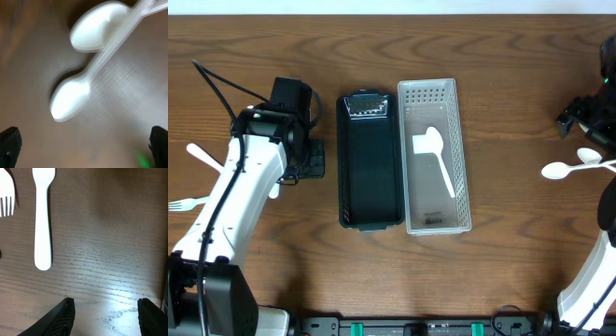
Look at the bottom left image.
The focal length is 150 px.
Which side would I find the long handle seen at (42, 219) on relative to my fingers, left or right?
My answer: left.

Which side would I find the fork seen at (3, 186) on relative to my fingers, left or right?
My answer: left.

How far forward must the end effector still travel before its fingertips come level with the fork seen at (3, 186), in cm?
Roughly 12.1 centimetres ahead of the tips.

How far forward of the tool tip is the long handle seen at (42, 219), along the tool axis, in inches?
It's 4.4 inches.

